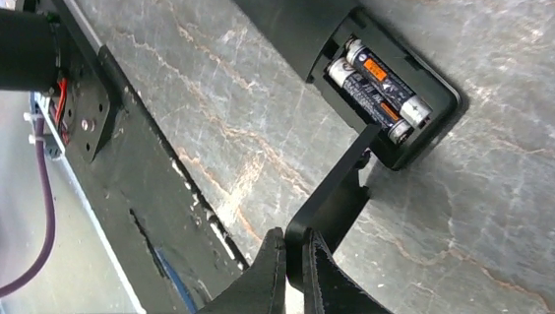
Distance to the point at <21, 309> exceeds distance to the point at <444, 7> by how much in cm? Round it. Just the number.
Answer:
38
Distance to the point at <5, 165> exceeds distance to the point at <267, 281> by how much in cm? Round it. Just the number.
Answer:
43
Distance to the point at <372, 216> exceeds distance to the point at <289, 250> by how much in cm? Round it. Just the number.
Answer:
5
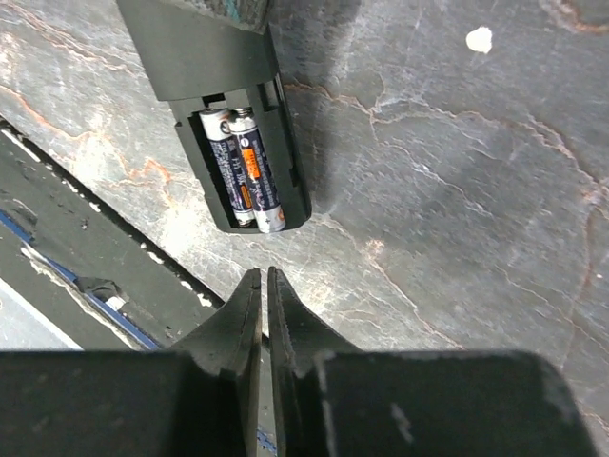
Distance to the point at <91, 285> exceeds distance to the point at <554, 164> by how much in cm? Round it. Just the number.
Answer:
10
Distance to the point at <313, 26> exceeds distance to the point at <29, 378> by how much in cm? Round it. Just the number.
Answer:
10
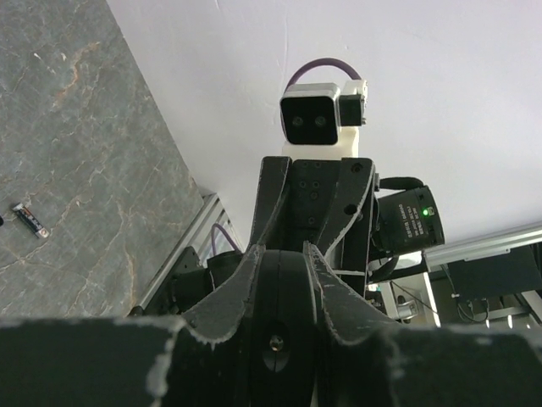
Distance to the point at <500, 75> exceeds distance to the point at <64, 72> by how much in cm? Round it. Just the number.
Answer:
16
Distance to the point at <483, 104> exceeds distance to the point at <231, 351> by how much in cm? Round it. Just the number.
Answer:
62
